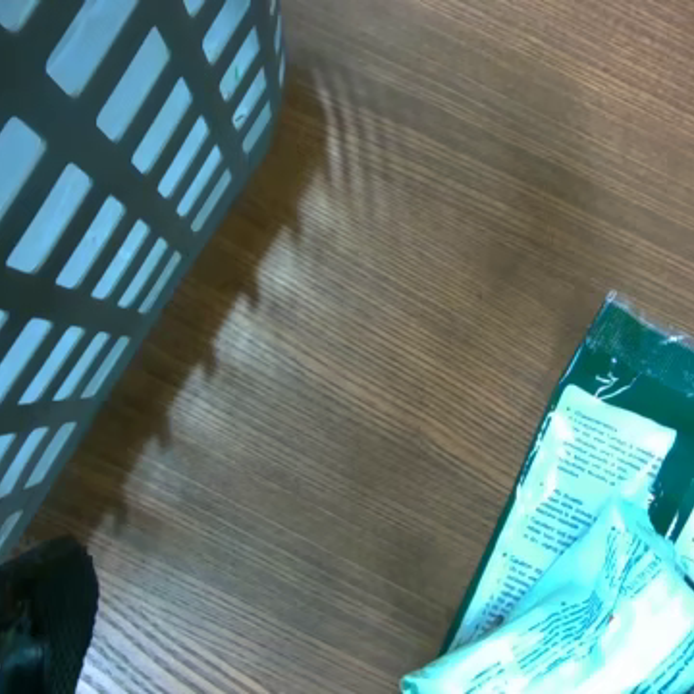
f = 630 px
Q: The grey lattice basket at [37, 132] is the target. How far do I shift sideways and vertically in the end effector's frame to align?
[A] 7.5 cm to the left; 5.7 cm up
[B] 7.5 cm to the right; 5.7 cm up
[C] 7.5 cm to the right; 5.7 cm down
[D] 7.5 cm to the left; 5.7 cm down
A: A
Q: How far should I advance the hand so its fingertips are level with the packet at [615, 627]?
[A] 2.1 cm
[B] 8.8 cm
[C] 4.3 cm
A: B
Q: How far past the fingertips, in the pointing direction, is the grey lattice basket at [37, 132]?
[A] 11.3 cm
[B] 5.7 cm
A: B
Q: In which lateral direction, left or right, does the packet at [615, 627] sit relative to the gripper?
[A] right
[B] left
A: A
